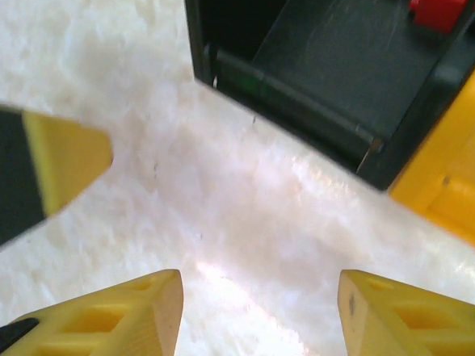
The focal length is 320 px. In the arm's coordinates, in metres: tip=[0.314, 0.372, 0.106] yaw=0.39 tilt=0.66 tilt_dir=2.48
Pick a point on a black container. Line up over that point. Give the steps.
Black container: at (318, 48)
Where the gripper would land: (318, 243)
Offset right in the picture: about 0.004 m
Offset up in the picture: about 0.114 m
Picture right, in the arm's axes = (cos(yaw), sin(yaw)) = (cos(0.39), sin(0.39)) = (0.925, 0.380)
Picture up, in the arm's axes = (-sin(yaw), cos(yaw)) = (-0.380, 0.925)
Move = offset right * picture right + offset up * picture up = 0.004 * (0.925, 0.380) + 0.114 * (-0.380, 0.925) = (-0.040, 0.107) m
Goal = tip + move = (0.314, 0.372) + (-0.040, 0.107) = (0.274, 0.479) m
Distance to move = sqrt((-0.040)^2 + 0.107^2) = 0.114 m
Lined up before moving (within 0.02 m)? 0.114 >= 0.02, so no
